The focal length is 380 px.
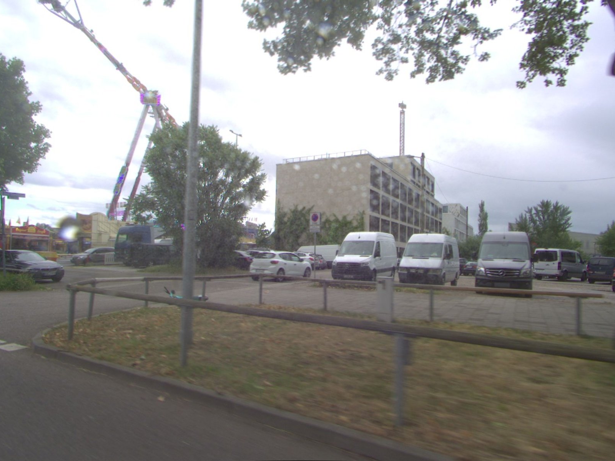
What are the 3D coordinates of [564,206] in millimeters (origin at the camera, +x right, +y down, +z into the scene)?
(34452, -3062, 51257)

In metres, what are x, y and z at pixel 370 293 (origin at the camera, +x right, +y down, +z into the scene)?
(2.30, 2.23, 13.86)

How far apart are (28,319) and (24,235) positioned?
45.7 m

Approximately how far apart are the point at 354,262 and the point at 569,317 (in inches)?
360

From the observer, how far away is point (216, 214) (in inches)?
957

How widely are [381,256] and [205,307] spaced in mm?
11173

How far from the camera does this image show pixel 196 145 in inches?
218

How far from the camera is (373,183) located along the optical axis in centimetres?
5165

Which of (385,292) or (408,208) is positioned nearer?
(385,292)

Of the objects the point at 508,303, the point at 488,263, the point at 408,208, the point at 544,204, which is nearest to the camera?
the point at 508,303

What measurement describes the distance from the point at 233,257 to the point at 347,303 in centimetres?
1740

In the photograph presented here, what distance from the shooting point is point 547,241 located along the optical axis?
165 ft

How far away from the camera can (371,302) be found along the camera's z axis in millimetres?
11360

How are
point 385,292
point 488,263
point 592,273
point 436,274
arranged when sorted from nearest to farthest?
point 385,292 < point 488,263 < point 436,274 < point 592,273

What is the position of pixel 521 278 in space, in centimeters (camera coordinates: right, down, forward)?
(780, 169, 1388)

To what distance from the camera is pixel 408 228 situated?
6719 cm

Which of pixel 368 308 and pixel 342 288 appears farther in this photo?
pixel 342 288

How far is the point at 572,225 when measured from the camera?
50401mm

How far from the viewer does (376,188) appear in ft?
170

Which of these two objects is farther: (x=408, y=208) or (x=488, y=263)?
(x=408, y=208)

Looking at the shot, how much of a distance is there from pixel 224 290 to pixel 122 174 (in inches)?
2726

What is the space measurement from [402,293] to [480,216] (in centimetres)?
6072

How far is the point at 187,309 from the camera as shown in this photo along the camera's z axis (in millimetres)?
9086
